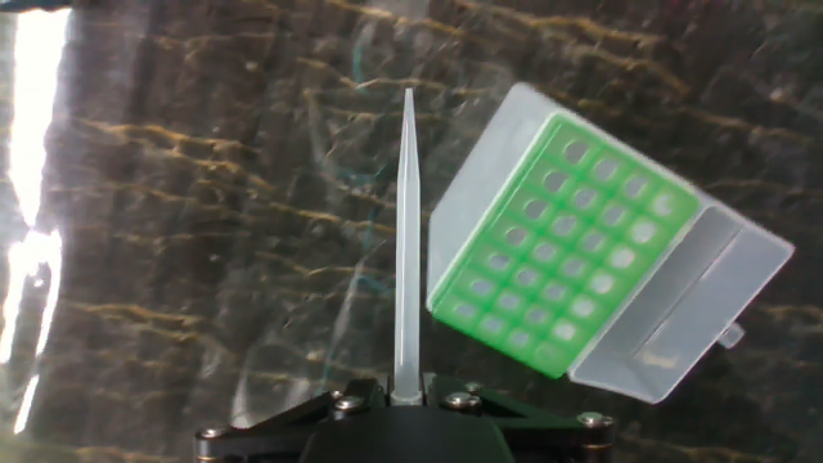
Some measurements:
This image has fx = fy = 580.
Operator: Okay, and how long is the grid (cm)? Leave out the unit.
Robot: 12.0
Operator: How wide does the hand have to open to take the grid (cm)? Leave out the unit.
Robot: 8.5
